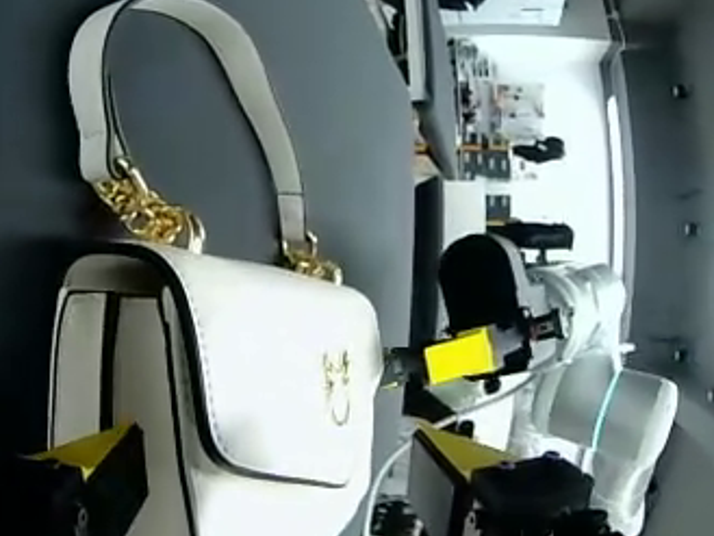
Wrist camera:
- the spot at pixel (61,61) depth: 109 millimeters
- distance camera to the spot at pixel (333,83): 369 millimeters
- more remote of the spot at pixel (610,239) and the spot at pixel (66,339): the spot at pixel (610,239)
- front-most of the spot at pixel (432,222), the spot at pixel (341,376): the spot at pixel (341,376)
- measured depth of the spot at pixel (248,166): 232 millimeters
